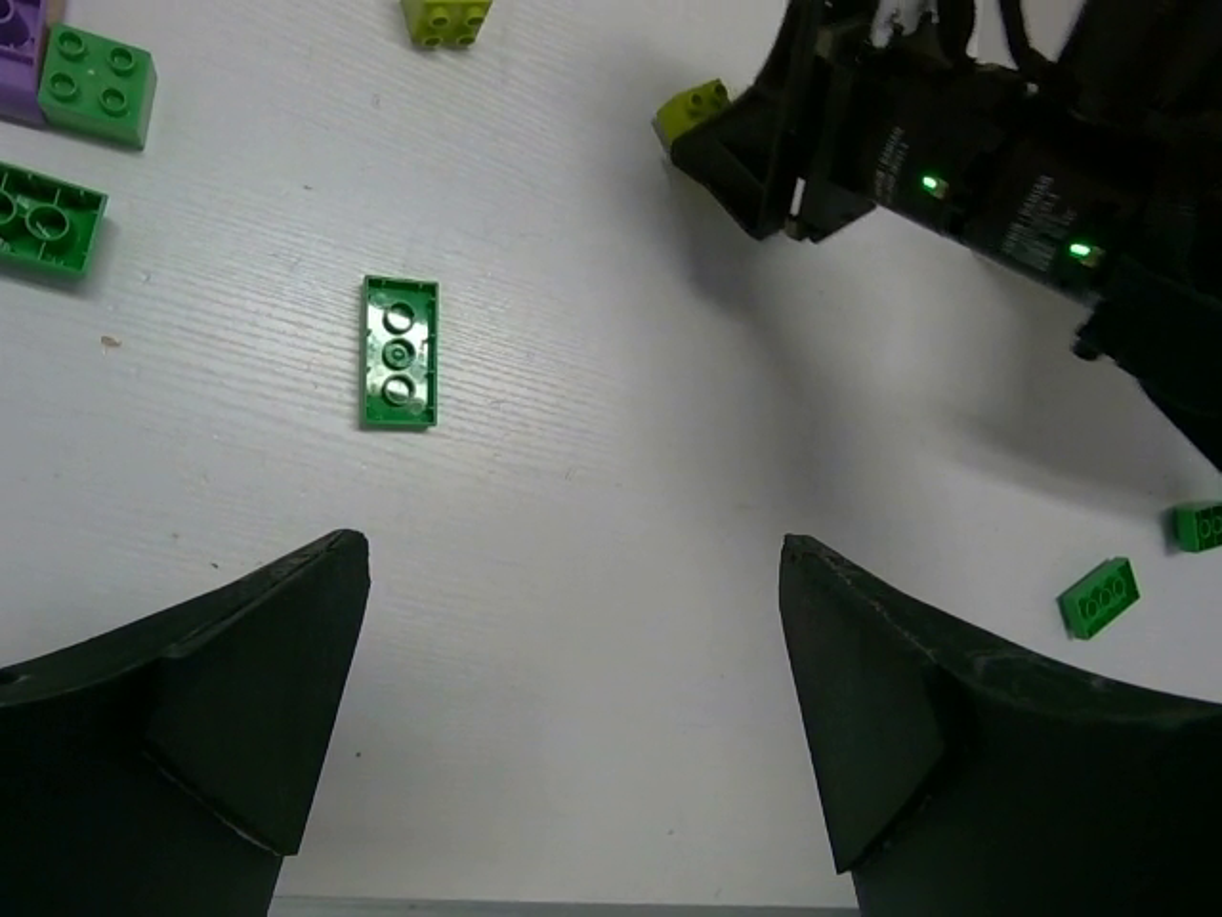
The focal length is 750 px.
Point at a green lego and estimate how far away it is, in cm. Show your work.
Location: (100, 81)
Edges: (85, 132), (110, 40)
Apparent size = √((110 - 85)² + (132 - 40)²) = 95 px
Real size ≈ 3.5 cm
Distance from the camera = focal length · real size / apparent size = 750 · 3.5 / 95 = 27.6 cm
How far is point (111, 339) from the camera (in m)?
0.291
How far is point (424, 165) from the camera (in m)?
0.342
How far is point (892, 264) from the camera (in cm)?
45.4
